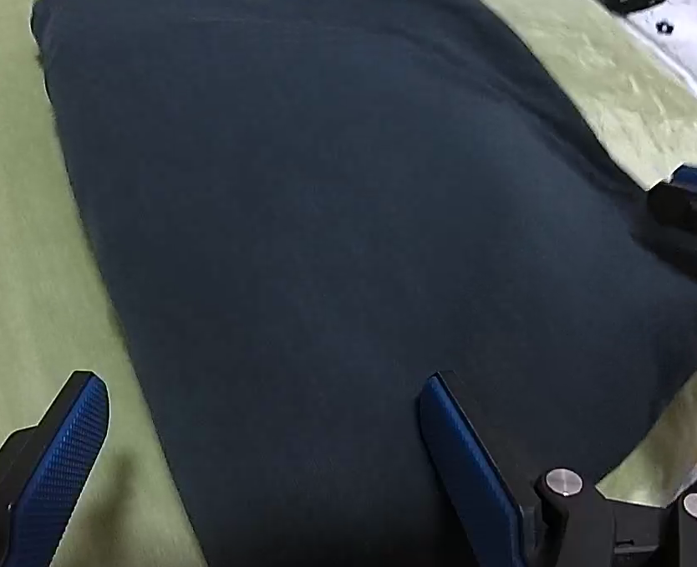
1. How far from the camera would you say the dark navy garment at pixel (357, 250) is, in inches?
6.4 in.
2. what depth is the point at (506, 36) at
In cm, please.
27.0 cm.
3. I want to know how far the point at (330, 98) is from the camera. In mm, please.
196 mm.
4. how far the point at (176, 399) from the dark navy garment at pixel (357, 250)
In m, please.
0.071 m.
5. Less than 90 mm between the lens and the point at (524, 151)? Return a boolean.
False
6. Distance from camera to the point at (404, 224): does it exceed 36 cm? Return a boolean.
False
